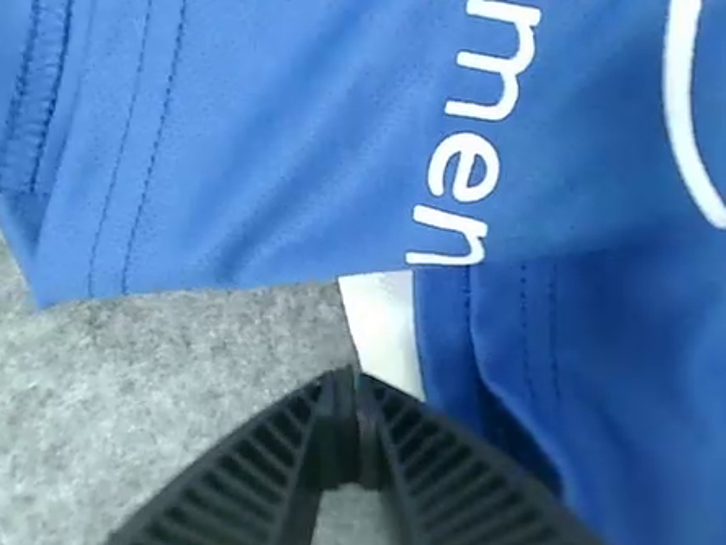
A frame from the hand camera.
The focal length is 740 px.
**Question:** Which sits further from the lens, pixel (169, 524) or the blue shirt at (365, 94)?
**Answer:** blue shirt at (365, 94)

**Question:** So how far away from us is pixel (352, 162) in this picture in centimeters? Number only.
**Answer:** 14.1

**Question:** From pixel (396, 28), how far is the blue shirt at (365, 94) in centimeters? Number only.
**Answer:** 1.3

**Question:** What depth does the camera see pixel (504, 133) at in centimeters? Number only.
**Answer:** 13.8

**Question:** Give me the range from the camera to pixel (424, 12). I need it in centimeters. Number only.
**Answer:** 13.7

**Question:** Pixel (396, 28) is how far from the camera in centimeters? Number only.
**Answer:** 13.8

